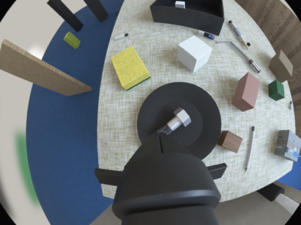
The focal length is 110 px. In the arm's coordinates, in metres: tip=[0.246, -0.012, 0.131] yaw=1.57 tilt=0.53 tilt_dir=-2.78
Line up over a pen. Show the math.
Pen: pixel (250, 148)
Going straight down, the gripper lands at: (163, 135)
Gap right in the image: about 0.209 m
Gap up in the image: about -0.048 m
Image right, in the arm's axes = (cos(yaw), sin(yaw)) = (cos(1.57), sin(1.57)) = (0.001, 1.000)
Image up, in the arm's axes = (-sin(yaw), cos(yaw)) = (-1.000, 0.001)
Move = gap right * image right + gap up * image up = 0.209 * (0.001, 1.000) + (-0.048) * (-1.000, 0.001) = (0.048, 0.209) m
Target = tip + move = (0.246, -0.012) + (0.048, 0.209) = (0.294, 0.197) m
Length of the move = sqrt(0.048^2 + 0.209^2) = 0.214 m
Lined up before the move (within 0.02 m)? 0.214 >= 0.02, so no
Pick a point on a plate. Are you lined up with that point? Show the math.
Plate: pixel (194, 106)
Going straight down, the gripper lands at: (163, 135)
Gap right in the image: about 0.068 m
Gap up in the image: about 0.056 m
Image right, in the arm's axes = (cos(yaw), sin(yaw)) = (cos(1.57), sin(1.57)) = (0.001, 1.000)
Image up, in the arm's axes = (-sin(yaw), cos(yaw)) = (-1.000, 0.001)
Move = gap right * image right + gap up * image up = 0.068 * (0.001, 1.000) + 0.056 * (-1.000, 0.001) = (-0.056, 0.068) m
Target = tip + move = (0.246, -0.012) + (-0.056, 0.068) = (0.190, 0.056) m
Length of the move = sqrt((-0.056)^2 + 0.068^2) = 0.088 m
Lined up (within 0.02 m)? 0.088 >= 0.02, so no
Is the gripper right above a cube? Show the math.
Cube: pixel (193, 53)
Going straight down, the gripper lands at: (163, 135)
Gap right in the image: about 0.072 m
Gap up in the image: about 0.154 m
Image right, in the arm's axes = (cos(yaw), sin(yaw)) = (cos(1.57), sin(1.57)) = (0.001, 1.000)
Image up, in the arm's axes = (-sin(yaw), cos(yaw)) = (-1.000, 0.001)
Move = gap right * image right + gap up * image up = 0.072 * (0.001, 1.000) + 0.154 * (-1.000, 0.001) = (-0.154, 0.072) m
Target = tip + move = (0.246, -0.012) + (-0.154, 0.072) = (0.092, 0.060) m
Length of the move = sqrt((-0.154)^2 + 0.072^2) = 0.170 m
Lined up (within 0.02 m)? 0.170 >= 0.02, so no
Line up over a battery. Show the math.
Battery: pixel (206, 34)
Going straight down, the gripper lands at: (163, 135)
Gap right in the image: about 0.140 m
Gap up in the image: about 0.264 m
Image right, in the arm's axes = (cos(yaw), sin(yaw)) = (cos(1.57), sin(1.57)) = (0.001, 1.000)
Image up, in the arm's axes = (-sin(yaw), cos(yaw)) = (-1.000, 0.001)
Move = gap right * image right + gap up * image up = 0.140 * (0.001, 1.000) + 0.264 * (-1.000, 0.001) = (-0.264, 0.140) m
Target = tip + move = (0.246, -0.012) + (-0.264, 0.140) = (-0.018, 0.128) m
Length of the move = sqrt((-0.264)^2 + 0.140^2) = 0.299 m
Lined up before the move (within 0.02 m)? 0.299 >= 0.02, so no
